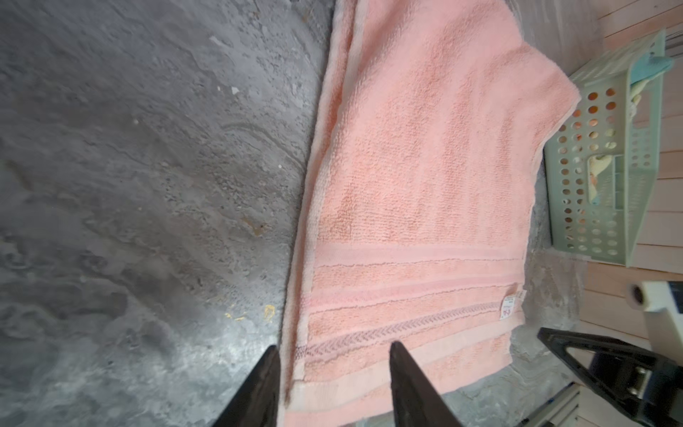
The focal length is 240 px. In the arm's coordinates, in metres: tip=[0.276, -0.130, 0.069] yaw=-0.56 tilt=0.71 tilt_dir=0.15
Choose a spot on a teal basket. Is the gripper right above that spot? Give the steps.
Teal basket: pixel (610, 147)
Where the gripper would land: (278, 308)
Error right in the image ≈ 0.398 m
Error up in the image ≈ 0.128 m
Image right, in the arm's axes = (cos(yaw), sin(yaw)) = (cos(-0.56), sin(-0.56)) = (0.847, -0.531)
Image up, in the arm's axes = (-sin(yaw), cos(yaw)) = (0.531, 0.847)
Move = error right × image right + error up × image up = 0.398 × (0.847, -0.531) + 0.128 × (0.531, 0.847) = (0.405, -0.103) m
Goal = tip + move = (0.276, -0.130) + (0.405, -0.103) = (0.681, -0.233) m
Length of the move = √(0.405² + (-0.103)²) = 0.418 m
Lined up (within 0.02 m)? 0.418 ≥ 0.02, so no
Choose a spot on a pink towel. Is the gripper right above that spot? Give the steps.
Pink towel: pixel (444, 101)
Where the gripper would land: (278, 308)
Error right in the image ≈ 0.129 m
Error up in the image ≈ 0.135 m
Image right, in the arm's axes = (cos(yaw), sin(yaw)) = (cos(-0.56), sin(-0.56)) = (0.847, -0.531)
Image up, in the arm's axes = (-sin(yaw), cos(yaw)) = (0.531, 0.847)
Move = error right × image right + error up × image up = 0.129 × (0.847, -0.531) + 0.135 × (0.531, 0.847) = (0.181, 0.046) m
Goal = tip + move = (0.276, -0.130) + (0.181, 0.046) = (0.457, -0.084) m
Length of the move = √(0.181² + 0.046²) = 0.187 m
Lined up (within 0.02 m)? 0.187 ≥ 0.02, so no
